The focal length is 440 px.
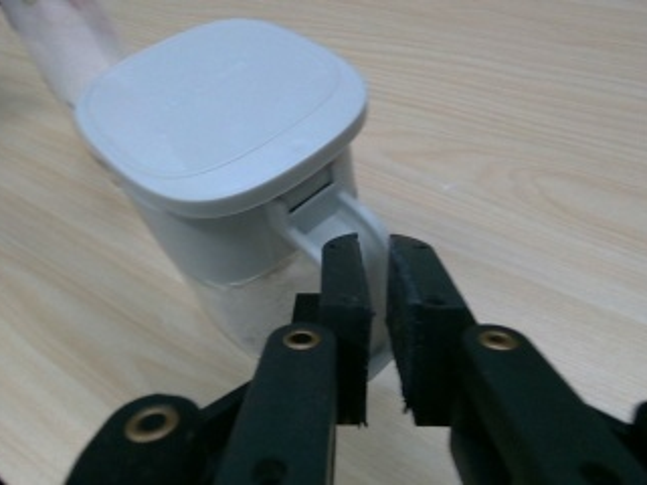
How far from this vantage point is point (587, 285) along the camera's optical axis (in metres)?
0.205

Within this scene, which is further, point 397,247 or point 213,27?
point 213,27

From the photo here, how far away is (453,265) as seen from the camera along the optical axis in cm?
22.0

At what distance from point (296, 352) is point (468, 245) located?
6.98 inches

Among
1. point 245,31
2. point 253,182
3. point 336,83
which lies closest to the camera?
point 253,182

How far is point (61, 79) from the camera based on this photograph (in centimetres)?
21.1

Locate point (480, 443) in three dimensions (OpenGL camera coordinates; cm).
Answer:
(2.4, -3.1, -6.7)

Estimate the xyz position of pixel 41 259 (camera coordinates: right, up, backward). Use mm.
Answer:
(-161, -10, -253)

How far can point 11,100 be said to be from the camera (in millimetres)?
363

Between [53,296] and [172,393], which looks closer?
[172,393]

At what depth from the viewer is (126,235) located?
257 mm

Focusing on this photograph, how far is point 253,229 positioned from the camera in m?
0.110

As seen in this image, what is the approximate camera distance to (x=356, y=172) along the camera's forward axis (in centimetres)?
26.7

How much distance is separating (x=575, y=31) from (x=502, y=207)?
0.200 meters

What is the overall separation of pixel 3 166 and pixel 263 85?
10.67 inches

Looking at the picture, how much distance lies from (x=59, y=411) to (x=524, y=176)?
0.265m

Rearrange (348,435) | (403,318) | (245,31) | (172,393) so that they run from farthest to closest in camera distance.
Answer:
(172,393), (348,435), (245,31), (403,318)

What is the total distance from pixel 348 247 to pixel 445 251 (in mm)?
137

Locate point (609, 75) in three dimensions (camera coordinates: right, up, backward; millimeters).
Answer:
(199, 116, -297)

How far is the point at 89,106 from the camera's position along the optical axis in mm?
135

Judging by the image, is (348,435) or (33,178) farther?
(33,178)

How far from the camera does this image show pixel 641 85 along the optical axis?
11.28 inches

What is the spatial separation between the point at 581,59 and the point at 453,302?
32.0cm
